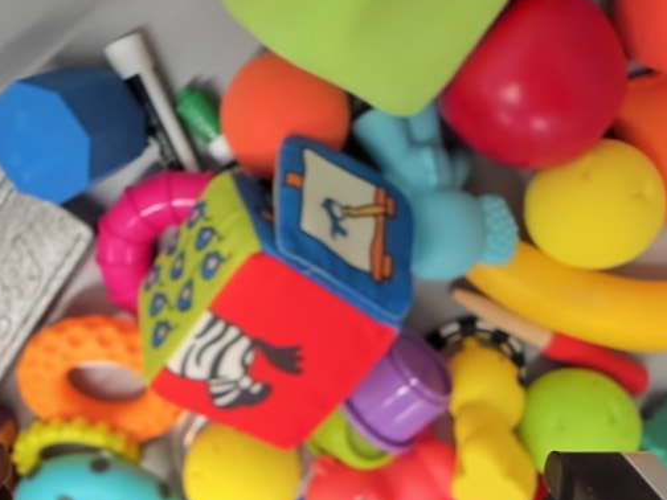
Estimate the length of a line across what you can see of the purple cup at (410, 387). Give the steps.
True size: about 6.1 cm
Opposite edges: (365, 440), (439, 355)
Apparent size = sqrt((439 - 365)^2 + (440 - 355)^2) = 113 px
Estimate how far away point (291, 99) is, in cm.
29.1
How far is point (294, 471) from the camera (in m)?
0.35
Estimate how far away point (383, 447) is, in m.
0.33
